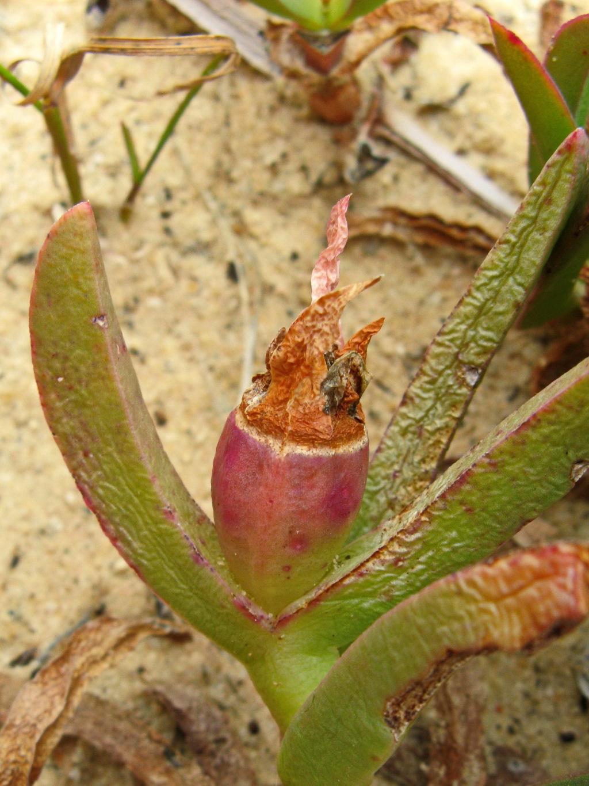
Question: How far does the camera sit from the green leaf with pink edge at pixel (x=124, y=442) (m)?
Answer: Roughly 0.123 m.

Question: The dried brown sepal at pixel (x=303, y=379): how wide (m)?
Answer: Roughly 0.011 m.

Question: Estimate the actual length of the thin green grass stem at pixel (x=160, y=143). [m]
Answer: Roughly 0.031 m.

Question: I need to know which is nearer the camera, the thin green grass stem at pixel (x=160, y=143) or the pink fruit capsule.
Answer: The pink fruit capsule.

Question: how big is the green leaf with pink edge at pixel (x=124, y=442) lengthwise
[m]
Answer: Roughly 0.053 m.

